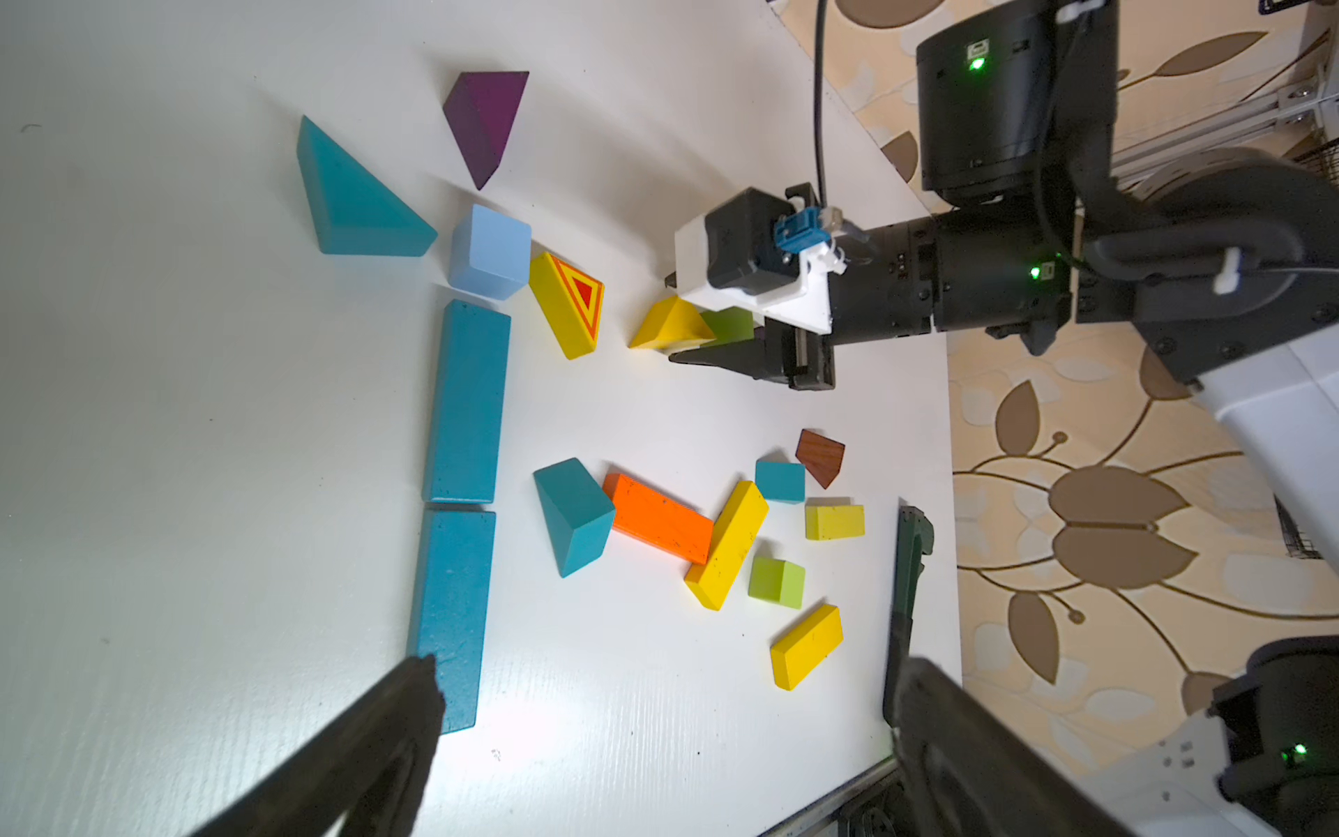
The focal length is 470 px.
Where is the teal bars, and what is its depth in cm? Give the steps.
Position in the image: (467, 406)
Opposite edges: (457, 504), (478, 305)
Size in the image = √((478 - 457)² + (504 - 305)²) = 200 px
Physical size ≈ 9.0 cm
Distance from the camera = focal length × physical size / size in the image = 470 × 9.0 / 200 = 21.1 cm
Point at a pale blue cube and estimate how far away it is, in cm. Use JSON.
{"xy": [489, 251], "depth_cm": 22.0}
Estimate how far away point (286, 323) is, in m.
0.189
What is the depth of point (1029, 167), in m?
0.210
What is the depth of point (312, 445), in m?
0.192
